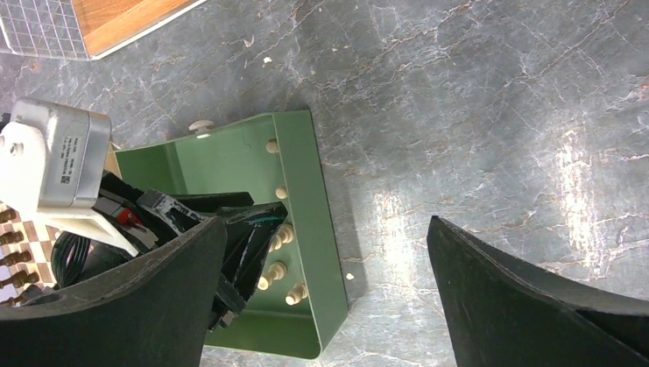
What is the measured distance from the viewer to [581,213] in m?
0.247

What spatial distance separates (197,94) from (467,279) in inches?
13.07

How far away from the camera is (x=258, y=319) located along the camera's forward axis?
0.384 m

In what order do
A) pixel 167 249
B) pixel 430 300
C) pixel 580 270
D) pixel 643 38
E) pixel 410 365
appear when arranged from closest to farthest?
1. pixel 167 249
2. pixel 643 38
3. pixel 580 270
4. pixel 430 300
5. pixel 410 365

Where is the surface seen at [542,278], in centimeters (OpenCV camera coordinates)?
(5.0, 2.2, 8.5)

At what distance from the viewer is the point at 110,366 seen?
0.237 feet

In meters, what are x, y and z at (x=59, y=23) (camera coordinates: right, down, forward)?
(-0.307, -0.186, 0.438)

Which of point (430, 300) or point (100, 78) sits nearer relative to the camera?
point (430, 300)

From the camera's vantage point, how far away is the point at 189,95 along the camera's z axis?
376mm

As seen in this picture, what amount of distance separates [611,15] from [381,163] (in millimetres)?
172

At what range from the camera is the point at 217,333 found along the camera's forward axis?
0.374m

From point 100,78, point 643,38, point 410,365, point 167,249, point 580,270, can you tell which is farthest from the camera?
point 100,78

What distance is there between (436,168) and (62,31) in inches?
17.77

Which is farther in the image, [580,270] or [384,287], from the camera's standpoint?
[384,287]

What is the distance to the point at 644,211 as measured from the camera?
231 mm

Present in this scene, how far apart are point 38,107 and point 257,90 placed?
0.204 meters

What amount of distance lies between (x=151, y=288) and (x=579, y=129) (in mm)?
259

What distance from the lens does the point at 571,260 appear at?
256 mm

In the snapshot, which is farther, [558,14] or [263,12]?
[263,12]

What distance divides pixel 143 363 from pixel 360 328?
287 mm

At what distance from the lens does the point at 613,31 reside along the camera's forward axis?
0.719 feet

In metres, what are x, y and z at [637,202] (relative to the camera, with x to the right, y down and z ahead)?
(0.197, 0.012, 0.232)

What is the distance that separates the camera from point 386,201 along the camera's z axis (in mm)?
307
